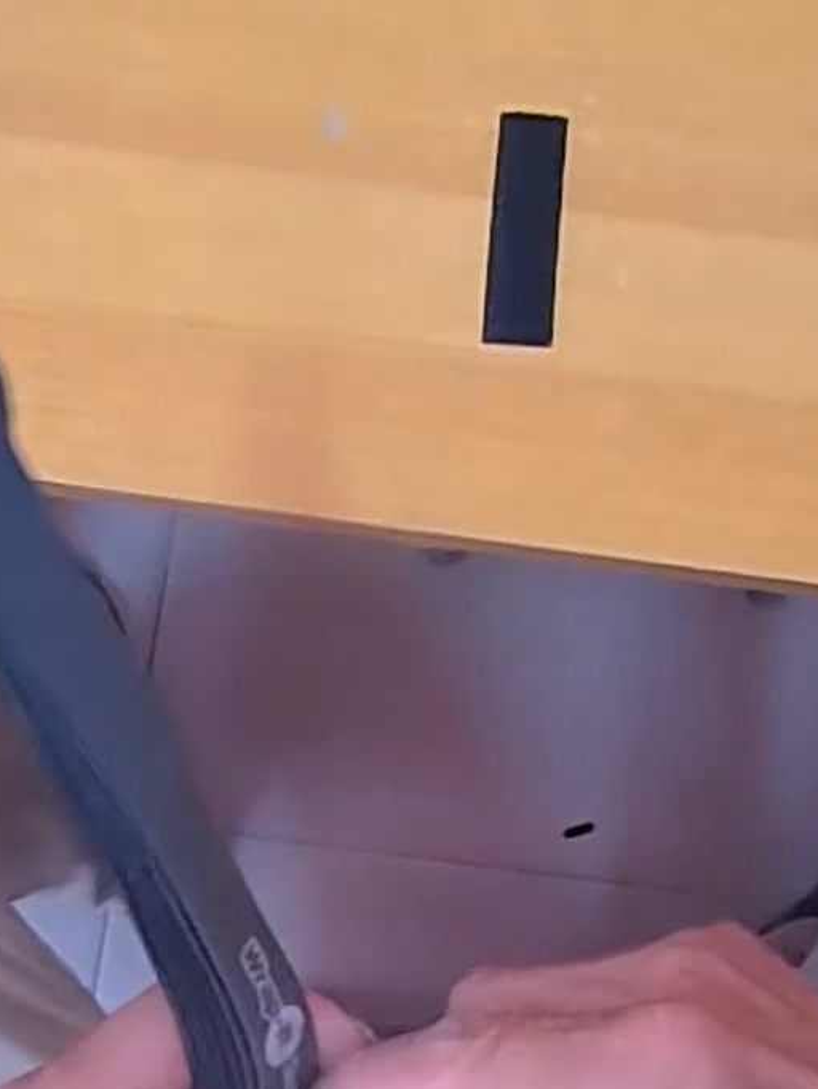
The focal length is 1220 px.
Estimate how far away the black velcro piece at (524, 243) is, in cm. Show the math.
Edge pixels: (532, 113), (517, 346)
Real size ≈ 6.5 cm
Apparent size = √((532 − 517)² + (346 − 113)²) = 233 px
Distance = focal length × real size / apparent size = 1220 × 6.5 / 233 = 34.0 cm
